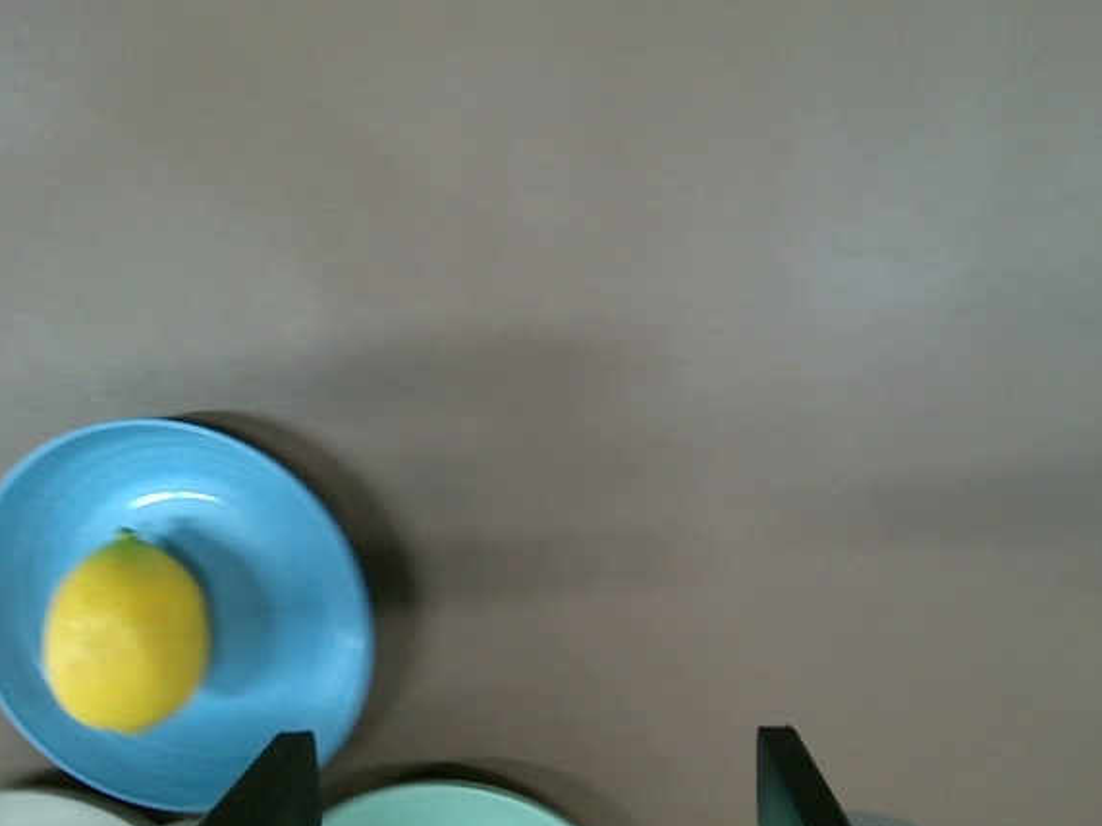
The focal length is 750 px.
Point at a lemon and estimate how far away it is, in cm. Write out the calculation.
Location: (128, 637)
Edges: (65, 579), (186, 701)
Span in the image = sqrt((186 - 65)^2 + (701 - 579)^2) = 172 px
Real span ≈ 7.3 cm
Distance = focal length * real span / span in the image = 750 * 7.3 / 172 = 31.8 cm
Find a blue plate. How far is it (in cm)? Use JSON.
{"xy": [195, 491], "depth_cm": 35.0}
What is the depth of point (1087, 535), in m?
0.346
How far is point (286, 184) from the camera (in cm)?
33.7
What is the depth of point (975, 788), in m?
0.373
